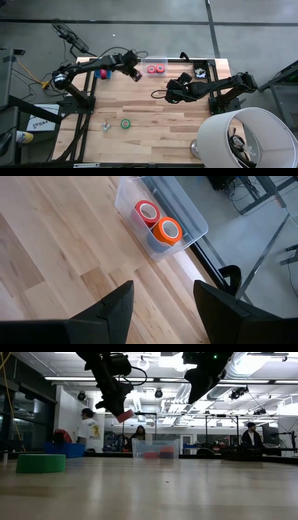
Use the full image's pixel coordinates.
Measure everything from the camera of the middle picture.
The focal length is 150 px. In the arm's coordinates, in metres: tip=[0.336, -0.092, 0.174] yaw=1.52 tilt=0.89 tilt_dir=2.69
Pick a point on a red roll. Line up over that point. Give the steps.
Red roll: at (147, 212)
Spot straight below the gripper: (110, 312)
Error right in the picture ≈ 0.058 m
Error up in the picture ≈ 0.233 m
Picture right, in the arm's axes = (cos(yaw), sin(yaw)) = (cos(1.52), sin(1.52)) = (0.051, 0.999)
Picture up, in the arm's axes = (-sin(yaw), cos(yaw)) = (-0.999, 0.051)
Move = error right · picture right + error up · picture up = 0.058 · (0.051, 0.999) + 0.233 · (-0.999, 0.051) = (-0.230, 0.070) m
Target = tip + move = (0.336, -0.092) + (-0.230, 0.070) = (0.106, -0.022) m
Distance to move = √((-0.230)² + 0.070²) = 0.240 m
Lined up before the move (within 0.02 m)? 0.240 ≥ 0.02, so no
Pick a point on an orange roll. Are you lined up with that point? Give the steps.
Orange roll: at (168, 229)
Spot straight below the gripper: (110, 312)
Error right in the picture ≈ 0.099 m
Error up in the picture ≈ 0.177 m
Picture right, in the arm's axes = (cos(yaw), sin(yaw)) = (cos(1.52), sin(1.52)) = (0.051, 0.999)
Picture up, in the arm's axes = (-sin(yaw), cos(yaw)) = (-0.999, 0.051)
Move = error right · picture right + error up · picture up = 0.099 · (0.051, 0.999) + 0.177 · (-0.999, 0.051) = (-0.172, 0.108) m
Target = tip + move = (0.336, -0.092) + (-0.172, 0.108) = (0.164, 0.016) m
Distance to move = √((-0.172)² + 0.108²) = 0.203 m
Lined up (within 0.02 m)? 0.203 ≥ 0.02, so no
